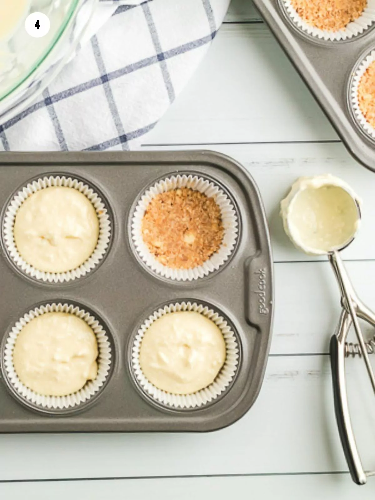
- I'd like to know the distance between the cheesecake batter near x=56, y=229 and the graham cracker crumb crust near x=182, y=228. Tell me briefly.
- Just about 8.1 centimeters.
- I'd like to know the distance between the muffin pan cup near x=226, y=219 and the white paper cupcake liner near x=208, y=390. Tell me briefly.
- Just about 11.0 centimeters.
- I'd like to know the distance between the scoop handle near x=344, y=412 and the spot at x=54, y=375. Tell me briefly.
- Just about 18.8 centimeters.
- I'd like to know the distance between the spot at x=192, y=405 and the spot at x=294, y=12. Tell me briefly.
- Just about 25.9 centimeters.
- From the camera, how far is the spot at x=294, y=12? Answer in a sentence.
- It's 62.2 centimeters away.
- Let me know the depth of the graham cracker crumb crust near x=182, y=228. Answer in a sentence.
- The graham cracker crumb crust near x=182, y=228 sits about 62.7 centimeters away.
